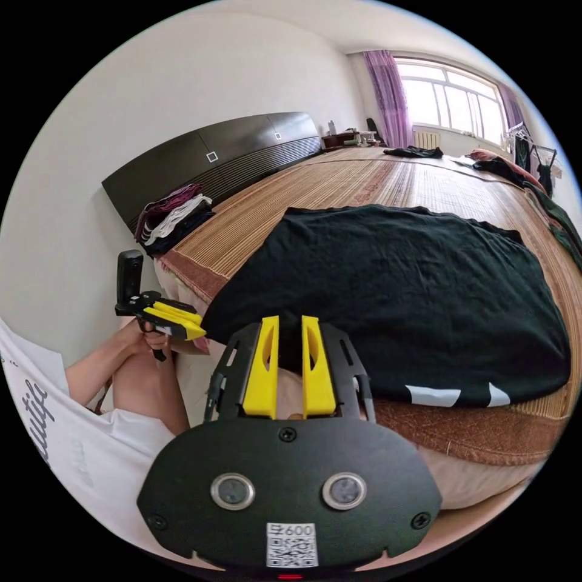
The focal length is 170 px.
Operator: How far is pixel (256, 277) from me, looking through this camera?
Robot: 0.445 m
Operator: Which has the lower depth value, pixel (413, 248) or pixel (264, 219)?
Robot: Pixel (413, 248)
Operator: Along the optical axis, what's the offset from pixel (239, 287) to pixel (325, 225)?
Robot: 0.087 m
